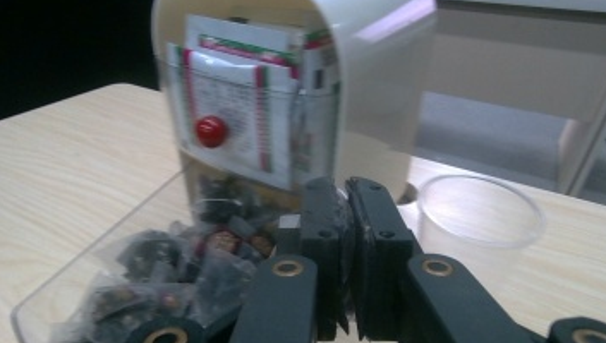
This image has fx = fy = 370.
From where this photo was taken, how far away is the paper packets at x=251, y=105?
It's roughly 0.186 meters from the lens.
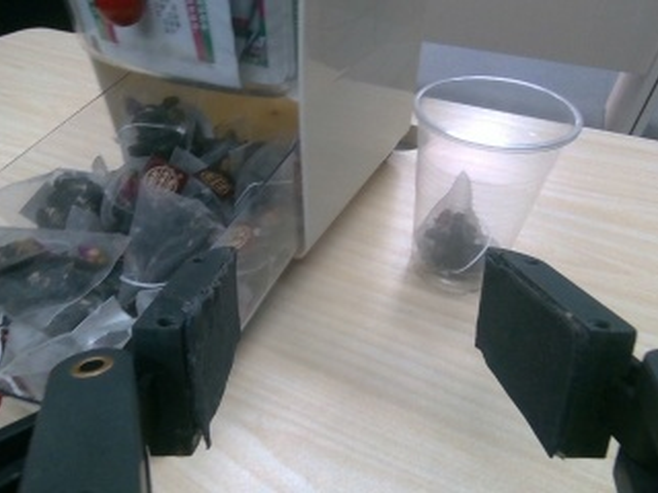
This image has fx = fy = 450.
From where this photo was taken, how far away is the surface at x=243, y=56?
It's roughly 0.169 meters from the lens.
